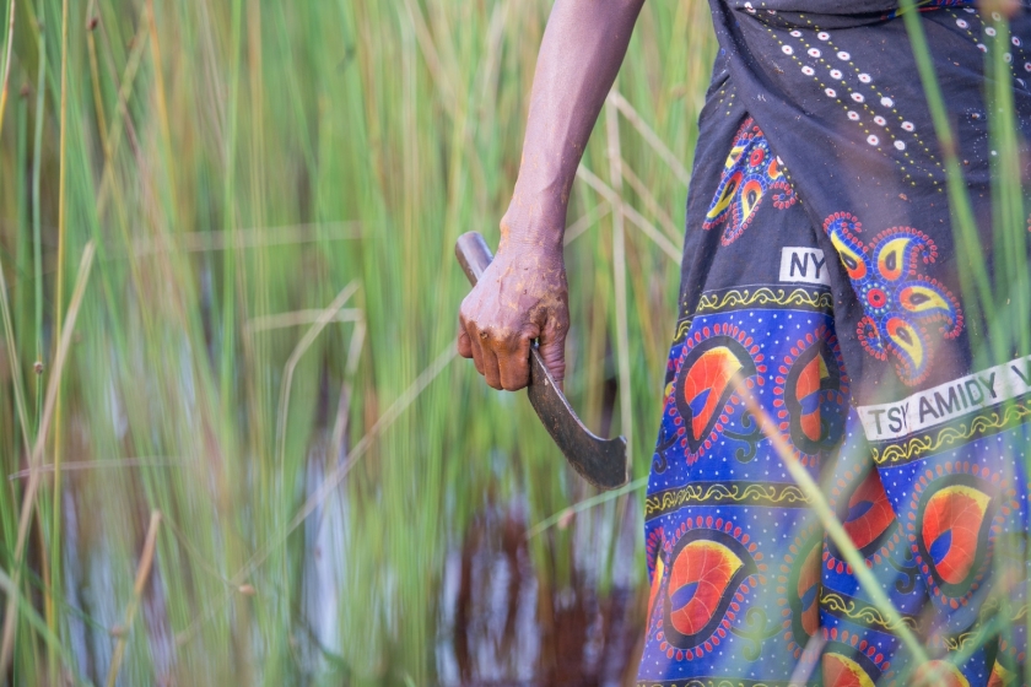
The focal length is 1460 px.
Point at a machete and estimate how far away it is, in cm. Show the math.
Position in the image: (552, 399)
Edges: (459, 237), (611, 487)
Span in the image = sqrt((611 - 459)^2 + (487 - 237)^2) = 293 px
Physical span: about 19.0 cm
Distance = focal length * physical span / span in the image = 1460 * 19.0 / 293 = 94.7 cm
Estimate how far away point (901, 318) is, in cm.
85.8
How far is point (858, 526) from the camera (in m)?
0.91
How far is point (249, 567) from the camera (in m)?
1.21
